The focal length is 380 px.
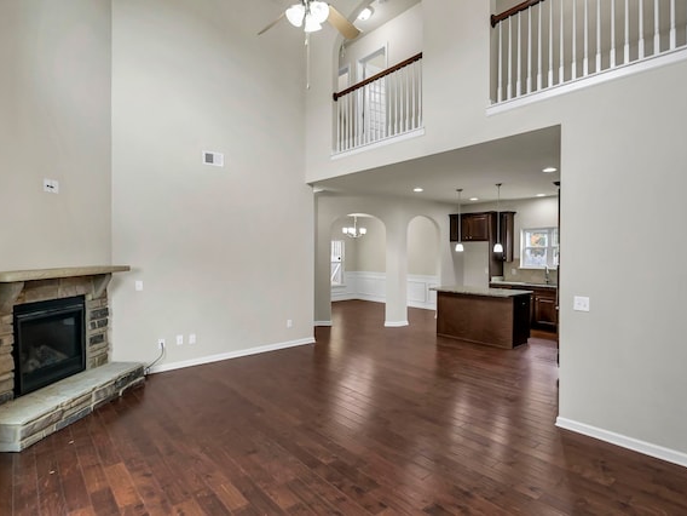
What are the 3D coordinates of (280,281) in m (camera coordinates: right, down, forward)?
(-1.02, 0.38, 6.17)

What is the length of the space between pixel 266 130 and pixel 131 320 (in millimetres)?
3332

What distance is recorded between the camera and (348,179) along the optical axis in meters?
6.06

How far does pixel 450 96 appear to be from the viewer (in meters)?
4.11

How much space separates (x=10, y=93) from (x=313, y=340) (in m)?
4.90

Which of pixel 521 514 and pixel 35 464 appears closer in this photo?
pixel 521 514

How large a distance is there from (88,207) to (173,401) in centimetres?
235

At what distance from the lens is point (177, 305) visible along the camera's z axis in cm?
519

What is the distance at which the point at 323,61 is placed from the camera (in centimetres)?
615

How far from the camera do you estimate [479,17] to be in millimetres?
3836

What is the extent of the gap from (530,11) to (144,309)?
216 inches

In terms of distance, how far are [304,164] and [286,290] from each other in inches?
84.1

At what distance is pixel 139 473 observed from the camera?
2.74 metres

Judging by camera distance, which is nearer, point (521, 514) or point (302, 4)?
point (521, 514)

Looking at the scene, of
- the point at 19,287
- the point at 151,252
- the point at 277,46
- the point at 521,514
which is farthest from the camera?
the point at 277,46

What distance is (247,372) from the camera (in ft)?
16.4

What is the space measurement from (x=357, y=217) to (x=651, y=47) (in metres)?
8.22

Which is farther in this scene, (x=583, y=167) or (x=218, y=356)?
(x=218, y=356)

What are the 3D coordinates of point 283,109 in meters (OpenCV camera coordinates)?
(-0.96, -2.39, 6.14)

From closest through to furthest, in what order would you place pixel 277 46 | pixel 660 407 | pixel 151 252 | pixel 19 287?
1. pixel 660 407
2. pixel 19 287
3. pixel 151 252
4. pixel 277 46

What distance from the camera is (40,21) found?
148 inches

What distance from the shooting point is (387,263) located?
26.2 feet

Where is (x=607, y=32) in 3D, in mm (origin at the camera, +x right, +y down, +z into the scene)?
(3418, -2914, 4765)
